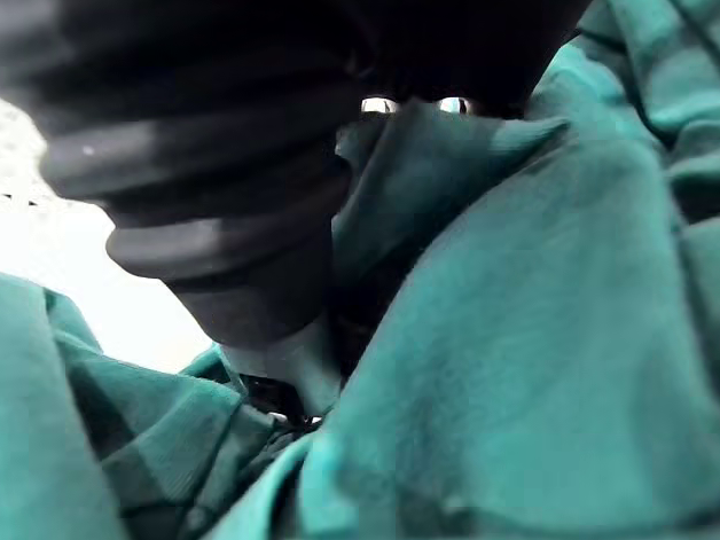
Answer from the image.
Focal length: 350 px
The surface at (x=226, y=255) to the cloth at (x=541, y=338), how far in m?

roughly 0.052 metres

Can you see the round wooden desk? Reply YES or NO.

NO

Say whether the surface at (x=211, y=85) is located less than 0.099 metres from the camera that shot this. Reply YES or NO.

YES

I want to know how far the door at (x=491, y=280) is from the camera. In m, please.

not found

